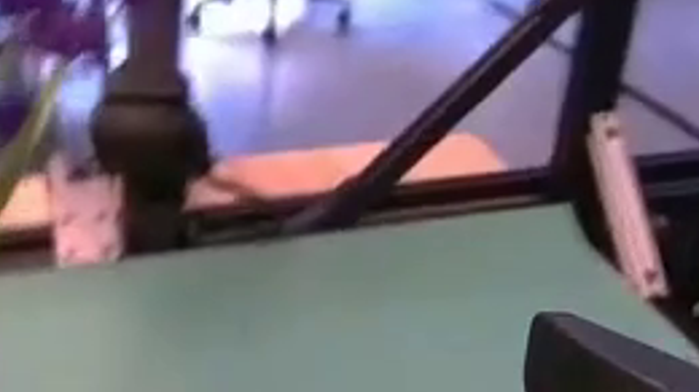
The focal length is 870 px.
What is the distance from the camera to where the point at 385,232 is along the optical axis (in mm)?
766

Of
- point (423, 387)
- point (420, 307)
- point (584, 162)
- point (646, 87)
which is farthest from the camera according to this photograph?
point (646, 87)

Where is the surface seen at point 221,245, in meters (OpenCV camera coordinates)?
(-0.109, 0.042, 0.727)

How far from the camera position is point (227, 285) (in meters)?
0.68

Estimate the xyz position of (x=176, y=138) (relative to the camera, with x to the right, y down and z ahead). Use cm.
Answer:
(-13.5, -4.5, 66.2)

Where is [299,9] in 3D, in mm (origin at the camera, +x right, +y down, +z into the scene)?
(-234, -826, 3892)

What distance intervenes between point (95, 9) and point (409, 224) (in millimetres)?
498

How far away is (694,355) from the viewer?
0.67 metres

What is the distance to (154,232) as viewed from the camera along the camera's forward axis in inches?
27.73

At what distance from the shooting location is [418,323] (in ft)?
2.19

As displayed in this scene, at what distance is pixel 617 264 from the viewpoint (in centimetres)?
77.0

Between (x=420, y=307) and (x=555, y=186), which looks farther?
(x=555, y=186)

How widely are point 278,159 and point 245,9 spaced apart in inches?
121.08

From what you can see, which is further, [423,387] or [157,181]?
[157,181]

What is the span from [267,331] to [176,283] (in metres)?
0.09

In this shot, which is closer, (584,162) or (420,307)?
(420,307)

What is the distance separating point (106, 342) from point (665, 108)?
292.8 centimetres

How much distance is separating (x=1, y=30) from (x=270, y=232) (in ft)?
1.51

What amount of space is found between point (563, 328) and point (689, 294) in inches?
33.12

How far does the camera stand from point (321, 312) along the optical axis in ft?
2.19

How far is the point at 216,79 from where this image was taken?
318.0 cm

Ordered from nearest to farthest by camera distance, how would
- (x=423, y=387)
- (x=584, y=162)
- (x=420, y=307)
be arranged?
(x=423, y=387)
(x=420, y=307)
(x=584, y=162)

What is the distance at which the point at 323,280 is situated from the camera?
701mm
